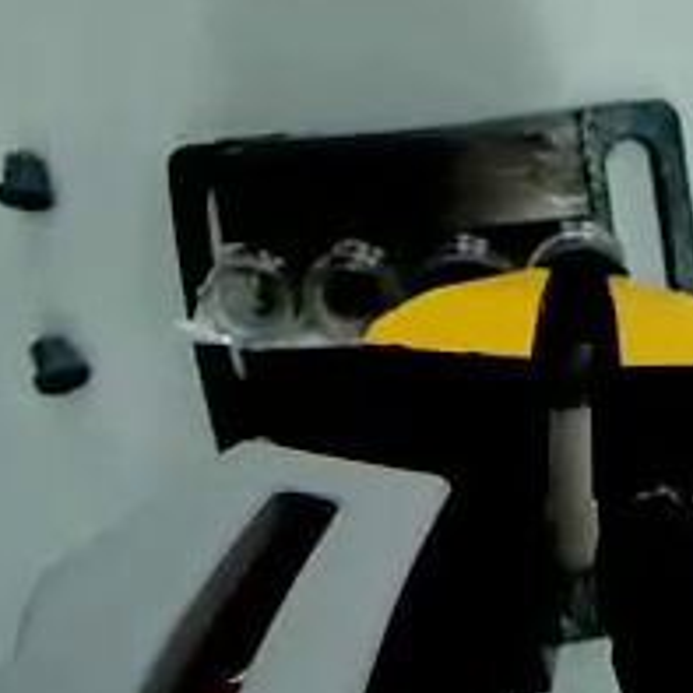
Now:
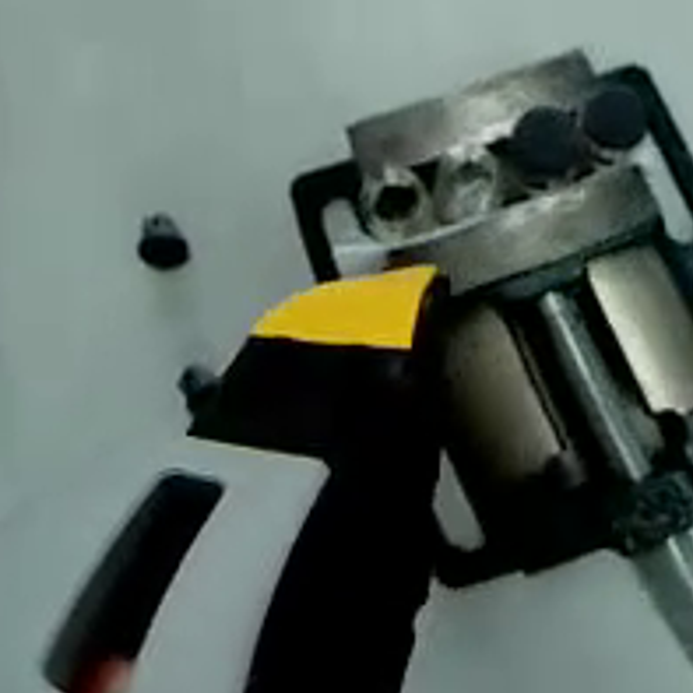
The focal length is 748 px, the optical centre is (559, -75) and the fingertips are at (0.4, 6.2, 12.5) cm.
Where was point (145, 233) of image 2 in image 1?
[5, 172]
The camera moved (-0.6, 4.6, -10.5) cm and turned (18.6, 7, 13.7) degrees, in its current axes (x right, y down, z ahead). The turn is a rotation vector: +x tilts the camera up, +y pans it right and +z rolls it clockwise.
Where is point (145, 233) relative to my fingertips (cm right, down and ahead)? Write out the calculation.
Same point in image 1: (5, 172)
Lens distortion: too large to triangulate
Depth ≈ 20.7 cm
Right of the camera ≈ -13.8 cm
Down from the camera ≈ 10.3 cm
Offset = (right, down, depth) − fingertips = (-13.8, 10.3, 20.7) − (0.4, 6.2, 12.5) = (-14.2, 4.1, 8.2) cm
If I closed now, would that point be between the fingertips? no
